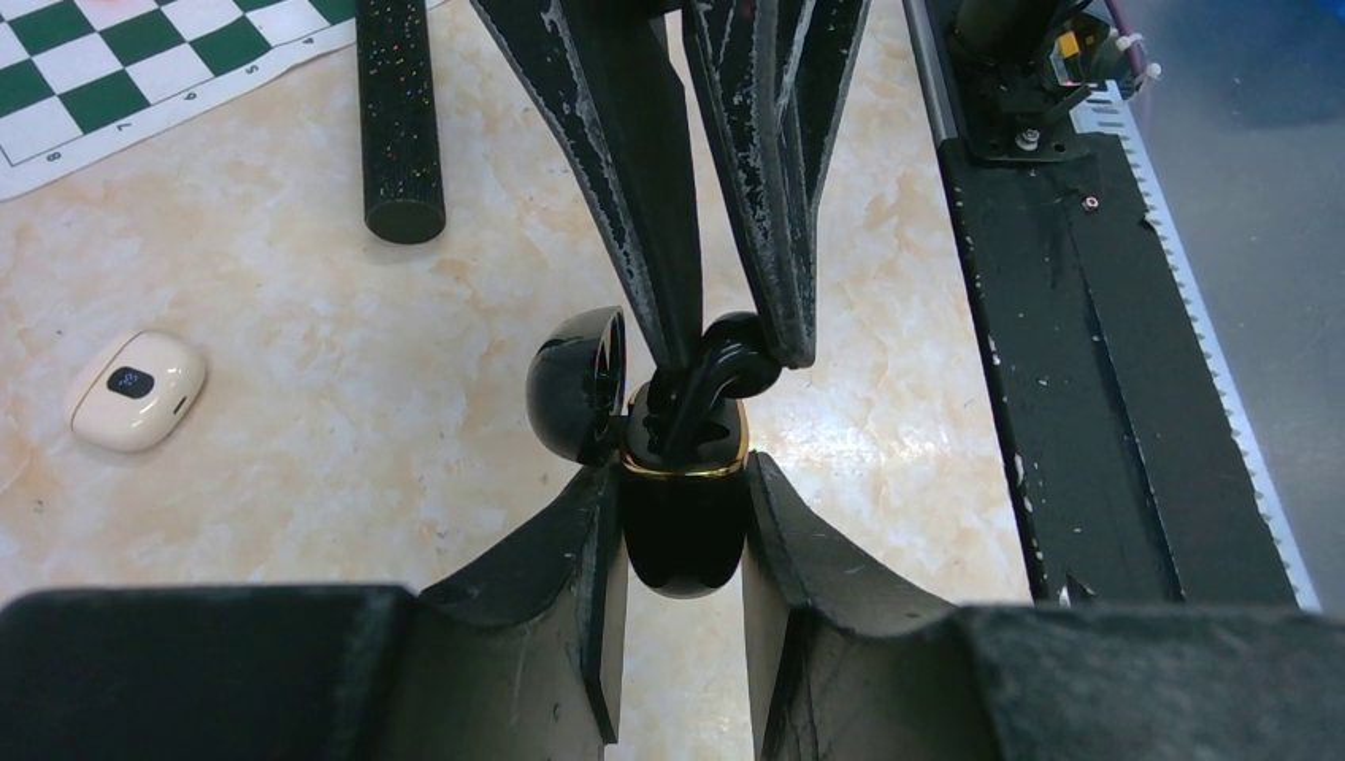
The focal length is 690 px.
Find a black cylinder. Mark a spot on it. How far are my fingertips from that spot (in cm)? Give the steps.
Where the fingertips would meet: at (683, 469), depth ~ 14.9 cm
Black cylinder: at (398, 126), depth ~ 35.3 cm
Forward = object depth - fingertip depth = 35.3 - 14.9 = 20.4 cm
Right of the fingertips ~ -14.8 cm
Down from the fingertips ~ -15.1 cm
Distance = sqrt(forward**2 + right**2 + down**2) = sqrt(20.4**2 + (-14.8)**2 + (-15.1)**2) = 29.4 cm
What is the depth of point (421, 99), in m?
0.366
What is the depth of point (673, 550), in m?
0.113
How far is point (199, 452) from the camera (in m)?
0.308
